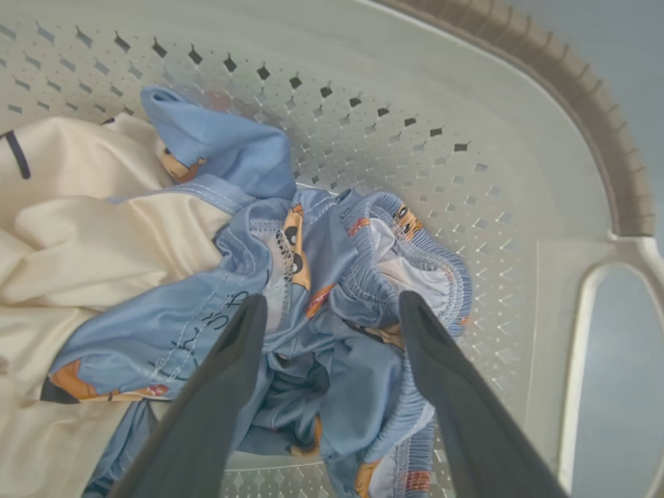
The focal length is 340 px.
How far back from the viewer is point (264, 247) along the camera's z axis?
0.443 ft

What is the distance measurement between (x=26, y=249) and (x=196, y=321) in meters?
0.059

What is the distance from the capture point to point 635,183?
0.346 ft

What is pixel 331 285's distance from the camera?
5.53 inches

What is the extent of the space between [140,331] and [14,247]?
4.8cm

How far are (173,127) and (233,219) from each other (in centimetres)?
4.3

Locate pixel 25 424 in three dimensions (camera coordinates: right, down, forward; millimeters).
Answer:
(-121, 70, 129)

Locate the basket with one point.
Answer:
(508, 104)

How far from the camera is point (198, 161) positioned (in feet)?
0.465

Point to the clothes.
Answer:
(218, 145)

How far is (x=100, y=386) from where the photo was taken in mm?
120

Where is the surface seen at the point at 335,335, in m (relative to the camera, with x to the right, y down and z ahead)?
(0.002, 0.035, 0.139)

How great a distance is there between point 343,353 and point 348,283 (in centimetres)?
2.7

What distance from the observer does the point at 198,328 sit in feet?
0.410

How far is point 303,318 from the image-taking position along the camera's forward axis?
142mm

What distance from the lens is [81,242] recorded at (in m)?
0.111
